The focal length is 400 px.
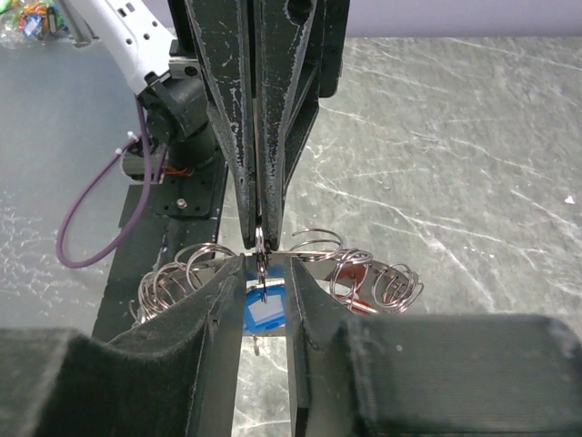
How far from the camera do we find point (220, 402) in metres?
0.090

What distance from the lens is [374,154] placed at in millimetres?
541

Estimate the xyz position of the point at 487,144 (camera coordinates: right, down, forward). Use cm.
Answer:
(26.9, -10.1, 54.3)

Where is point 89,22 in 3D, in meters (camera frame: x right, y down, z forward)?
(-0.205, -0.199, 0.391)

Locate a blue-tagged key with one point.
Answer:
[264, 310]

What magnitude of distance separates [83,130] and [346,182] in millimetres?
396

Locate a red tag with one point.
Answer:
(351, 282)

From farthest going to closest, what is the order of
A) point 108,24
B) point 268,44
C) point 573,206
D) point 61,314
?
point 573,206, point 61,314, point 108,24, point 268,44

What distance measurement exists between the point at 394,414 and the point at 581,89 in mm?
733

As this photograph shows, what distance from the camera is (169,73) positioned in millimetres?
407

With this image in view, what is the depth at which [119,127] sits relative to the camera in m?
0.575

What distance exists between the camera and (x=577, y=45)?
2.108 feet

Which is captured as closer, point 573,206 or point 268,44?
point 268,44

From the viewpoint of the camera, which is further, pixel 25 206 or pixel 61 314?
pixel 25 206

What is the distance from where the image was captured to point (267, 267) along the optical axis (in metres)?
0.152

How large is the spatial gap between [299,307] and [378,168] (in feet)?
1.497

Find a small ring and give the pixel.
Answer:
(259,240)

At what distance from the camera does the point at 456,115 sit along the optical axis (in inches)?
22.50

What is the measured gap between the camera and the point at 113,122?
581mm

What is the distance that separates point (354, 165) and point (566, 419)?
514mm
